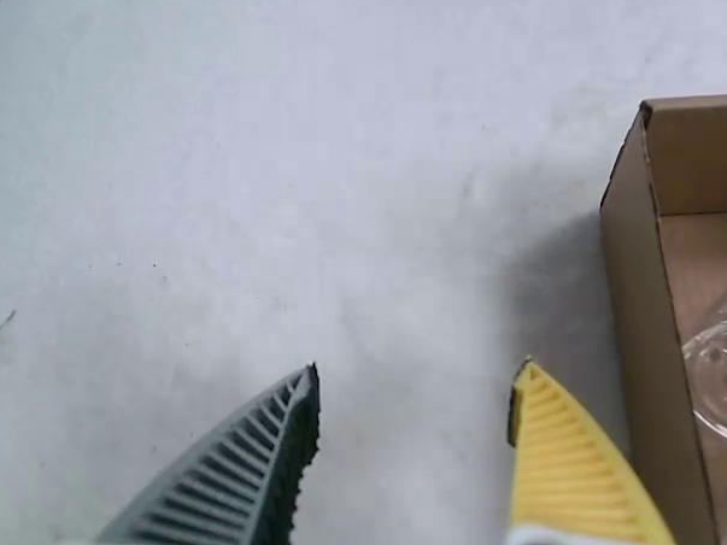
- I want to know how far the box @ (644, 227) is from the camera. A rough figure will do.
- around 15 cm
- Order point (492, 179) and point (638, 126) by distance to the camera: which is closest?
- point (638, 126)
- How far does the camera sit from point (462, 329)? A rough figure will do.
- around 19 cm
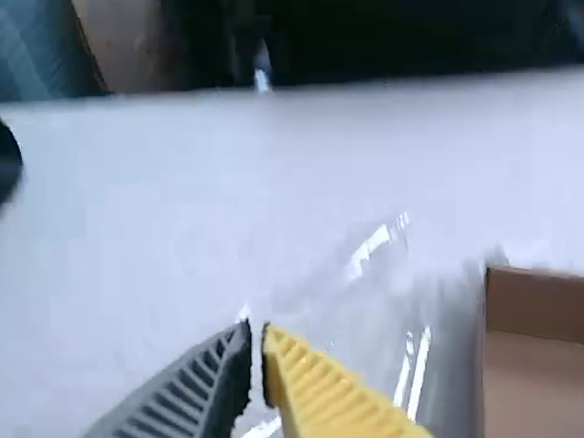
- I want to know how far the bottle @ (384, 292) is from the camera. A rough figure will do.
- around 34 cm
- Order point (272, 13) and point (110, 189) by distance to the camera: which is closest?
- point (110, 189)
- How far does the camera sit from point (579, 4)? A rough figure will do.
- around 57 cm
